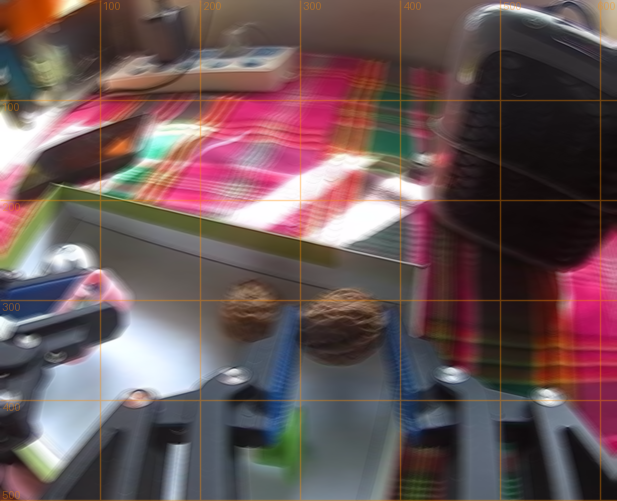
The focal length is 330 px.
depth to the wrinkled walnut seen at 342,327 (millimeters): 107
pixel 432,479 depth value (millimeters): 107
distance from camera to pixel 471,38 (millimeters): 105
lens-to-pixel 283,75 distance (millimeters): 304
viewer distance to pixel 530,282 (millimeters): 158
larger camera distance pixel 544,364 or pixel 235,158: pixel 235,158
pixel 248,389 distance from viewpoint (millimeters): 79
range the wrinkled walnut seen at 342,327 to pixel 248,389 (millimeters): 40
